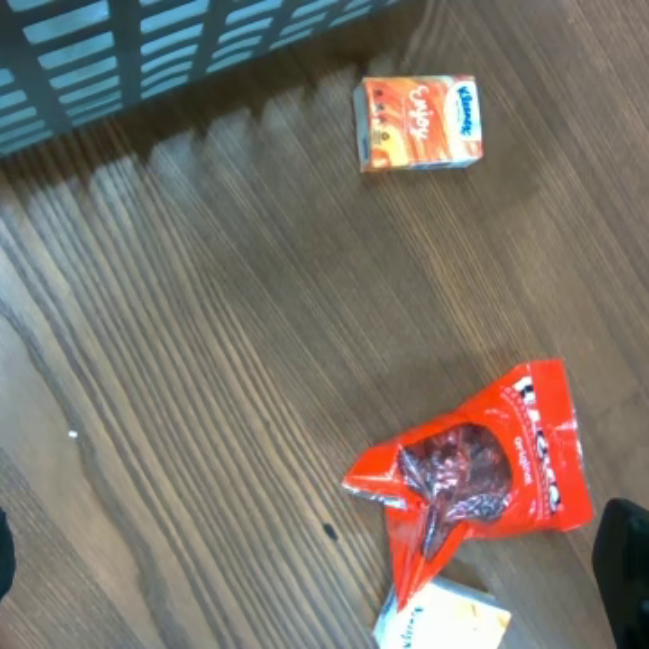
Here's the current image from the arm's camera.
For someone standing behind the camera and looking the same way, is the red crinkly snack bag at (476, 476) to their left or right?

Right.

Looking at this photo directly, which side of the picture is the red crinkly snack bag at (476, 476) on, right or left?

Right.

